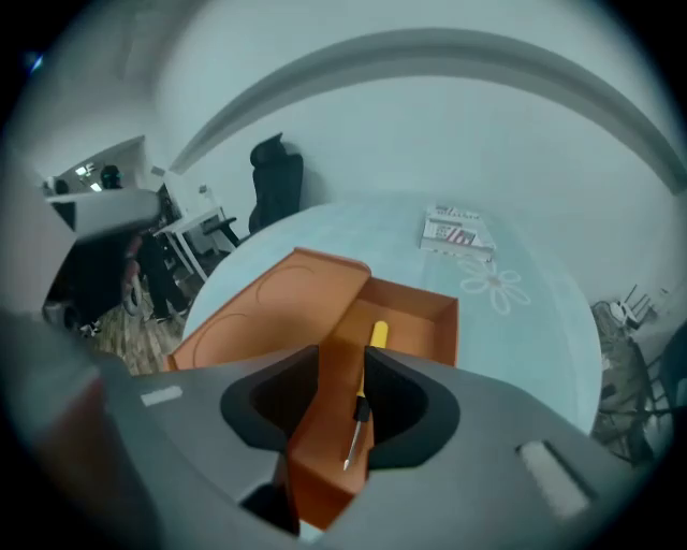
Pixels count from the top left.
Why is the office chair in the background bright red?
It isn't; it's black.
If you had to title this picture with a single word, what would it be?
Screwdriver
Please report the distance between the lens and the point at x=310, y=121. Use cm.
70.9 centimetres
Estimate the camera's range to the point at x=450, y=213. Use cm.
43.2 centimetres
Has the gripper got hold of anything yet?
No, its jaws look open and empty.
In terms of distance from the camera, does the screwdriver near x=363, y=408 exceed the point at x=370, y=197? Answer yes or no.
No
Is the point at x=306, y=312 in front of the point at x=257, y=190, as seen from the camera? Answer yes or no.
Yes
